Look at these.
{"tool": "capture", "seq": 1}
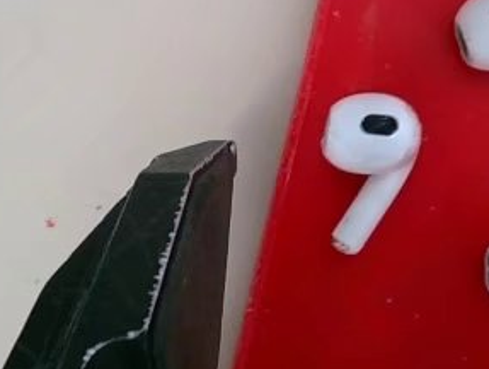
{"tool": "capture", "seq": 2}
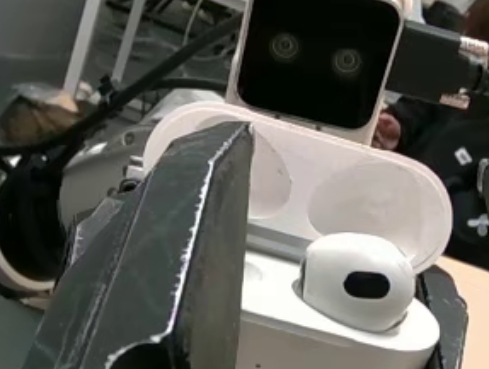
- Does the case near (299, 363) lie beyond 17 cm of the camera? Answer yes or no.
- no
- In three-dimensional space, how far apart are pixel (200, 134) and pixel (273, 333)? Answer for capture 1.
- Estimated: 4.2 cm.
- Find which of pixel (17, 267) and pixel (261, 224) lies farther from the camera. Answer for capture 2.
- My answer is pixel (17, 267).
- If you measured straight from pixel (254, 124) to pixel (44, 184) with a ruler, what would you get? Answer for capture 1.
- ~4.3 cm
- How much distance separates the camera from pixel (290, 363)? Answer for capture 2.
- Around 12.8 cm.
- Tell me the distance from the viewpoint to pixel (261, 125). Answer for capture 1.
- It's about 13.2 cm away.
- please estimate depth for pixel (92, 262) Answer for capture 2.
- Looks like 6.8 cm.
